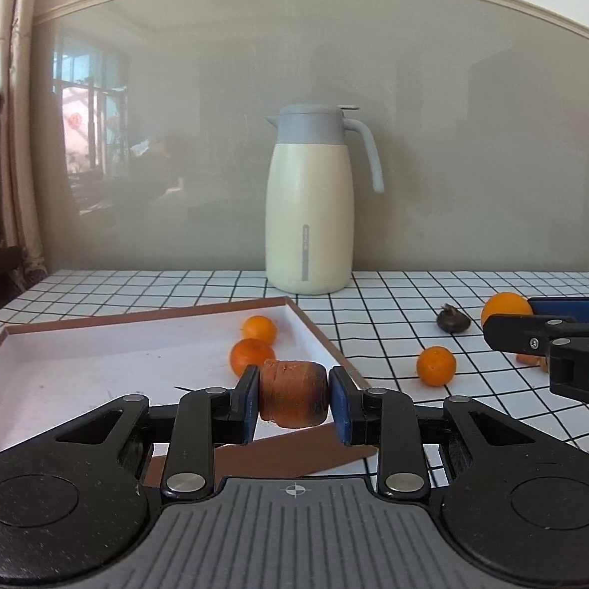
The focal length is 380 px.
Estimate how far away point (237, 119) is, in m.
0.60
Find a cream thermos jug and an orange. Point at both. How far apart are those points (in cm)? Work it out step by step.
Cream thermos jug: at (311, 193), depth ≈ 50.1 cm
Orange: at (436, 367), depth ≈ 32.5 cm
Gap in the image plane ≈ 22.9 cm
Depth gap = 50.1 − 32.5 = 17.6 cm
Distance = √(gap in the image plane² + depth gap²) = √(22.9² + 17.6²) = 28.9 cm
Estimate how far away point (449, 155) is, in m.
0.61
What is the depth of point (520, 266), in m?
0.68
